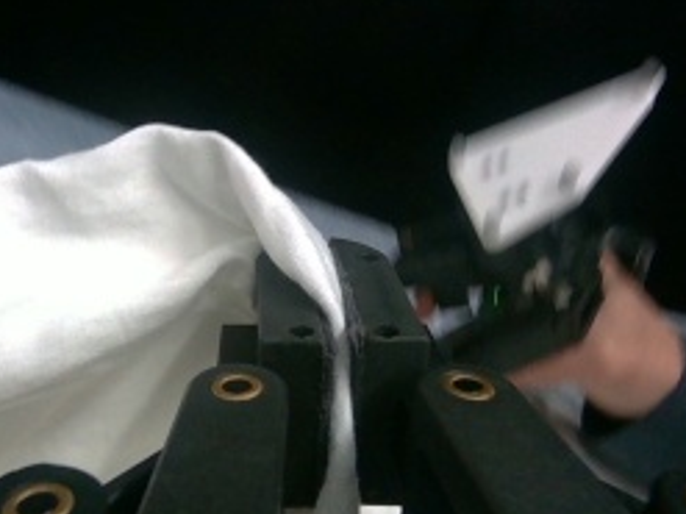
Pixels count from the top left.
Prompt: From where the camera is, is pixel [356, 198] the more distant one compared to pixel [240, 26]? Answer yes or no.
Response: yes

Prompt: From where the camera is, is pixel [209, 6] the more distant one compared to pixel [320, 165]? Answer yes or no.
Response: no

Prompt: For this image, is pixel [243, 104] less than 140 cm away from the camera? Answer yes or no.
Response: yes

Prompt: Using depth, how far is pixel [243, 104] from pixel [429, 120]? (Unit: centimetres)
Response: 27.7 cm

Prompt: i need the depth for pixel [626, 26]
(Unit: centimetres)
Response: 79.6 cm

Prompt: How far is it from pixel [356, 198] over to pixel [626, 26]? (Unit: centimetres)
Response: 42.2 cm

